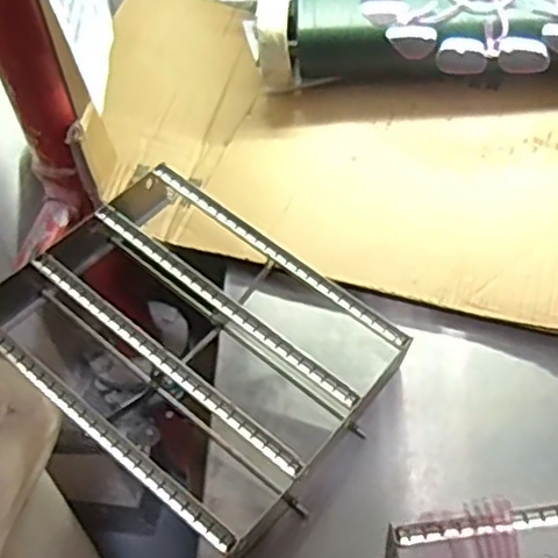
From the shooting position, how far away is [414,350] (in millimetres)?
708

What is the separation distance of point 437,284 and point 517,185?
175 mm

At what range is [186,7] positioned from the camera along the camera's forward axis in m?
1.047

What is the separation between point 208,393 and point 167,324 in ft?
1.508

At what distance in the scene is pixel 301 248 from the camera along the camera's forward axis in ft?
2.525

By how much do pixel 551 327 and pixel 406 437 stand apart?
175mm

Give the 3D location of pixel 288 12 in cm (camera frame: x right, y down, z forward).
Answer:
(1.2, -32.3, 89.2)

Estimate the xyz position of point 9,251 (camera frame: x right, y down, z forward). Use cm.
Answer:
(-29.7, -3.0, 82.7)

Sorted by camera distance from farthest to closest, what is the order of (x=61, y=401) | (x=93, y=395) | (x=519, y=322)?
1. (x=93, y=395)
2. (x=519, y=322)
3. (x=61, y=401)

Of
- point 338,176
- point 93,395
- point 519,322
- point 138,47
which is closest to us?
point 519,322

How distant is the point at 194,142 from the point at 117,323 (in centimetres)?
32.5

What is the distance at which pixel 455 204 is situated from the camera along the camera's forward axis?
2.651 feet

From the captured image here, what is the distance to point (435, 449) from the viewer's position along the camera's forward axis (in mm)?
650

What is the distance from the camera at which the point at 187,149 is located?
2.912 ft

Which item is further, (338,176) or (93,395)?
(93,395)

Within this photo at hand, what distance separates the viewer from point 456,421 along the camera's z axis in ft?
2.191

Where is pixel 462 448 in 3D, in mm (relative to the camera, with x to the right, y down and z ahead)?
(159, 147, 652)

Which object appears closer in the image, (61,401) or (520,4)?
(61,401)

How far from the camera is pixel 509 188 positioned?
0.814 m

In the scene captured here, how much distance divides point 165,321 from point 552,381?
556mm

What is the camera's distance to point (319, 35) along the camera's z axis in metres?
0.898

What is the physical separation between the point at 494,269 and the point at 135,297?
19.89 inches
